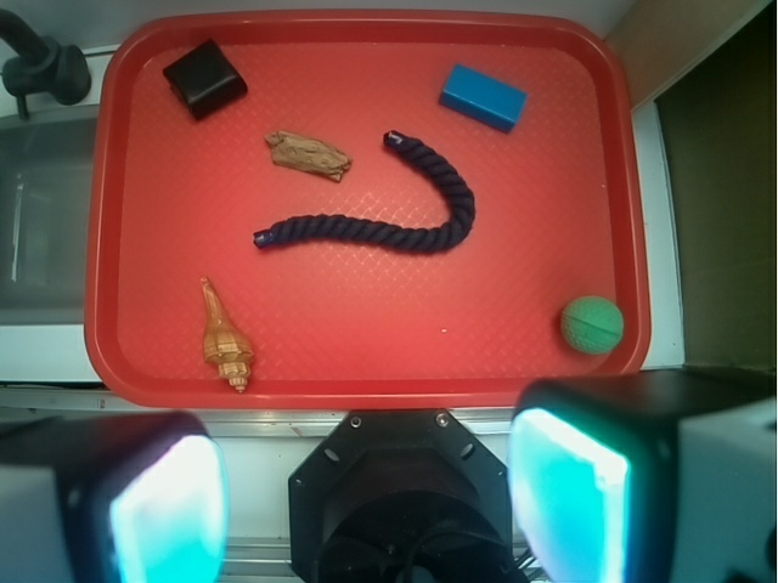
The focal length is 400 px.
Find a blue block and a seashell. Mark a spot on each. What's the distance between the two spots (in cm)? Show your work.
Blue block: at (481, 96), depth ≈ 30.2 cm
Seashell: at (225, 340), depth ≈ 27.7 cm
Difference in the image plane ≈ 26.2 cm
Depth difference = 30.2 - 27.7 = 2.5 cm
Total distance = √(difference in the image plane² + depth difference²) = √(26.2² + 2.5²) = 26.3 cm
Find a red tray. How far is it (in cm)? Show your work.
Location: (353, 347)
Edges: (91, 209), (640, 209)
Size in the image = 640 - 91 = 549 px
Actual size ≈ 41.5 cm
Distance from the camera = focal length × actual size / size in the image = 400 × 41.5 / 549 = 30.2 cm
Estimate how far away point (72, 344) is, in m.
0.291
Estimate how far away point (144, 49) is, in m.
0.302
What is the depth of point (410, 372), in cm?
29.6
